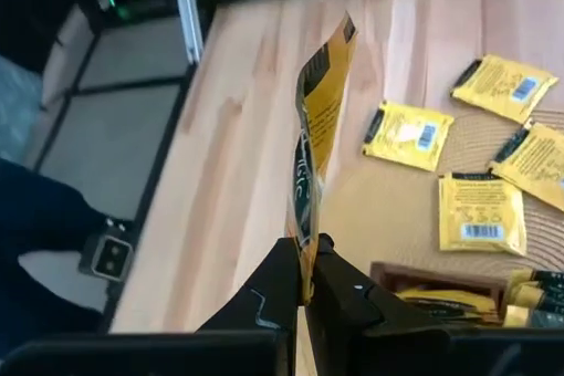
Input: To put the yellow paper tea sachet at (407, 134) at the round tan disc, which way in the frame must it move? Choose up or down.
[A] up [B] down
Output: [B]
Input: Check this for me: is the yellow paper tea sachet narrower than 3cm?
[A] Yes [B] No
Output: [B]
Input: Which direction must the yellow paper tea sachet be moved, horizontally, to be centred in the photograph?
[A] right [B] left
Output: [B]
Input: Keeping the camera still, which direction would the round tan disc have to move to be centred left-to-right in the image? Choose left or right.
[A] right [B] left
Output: [B]
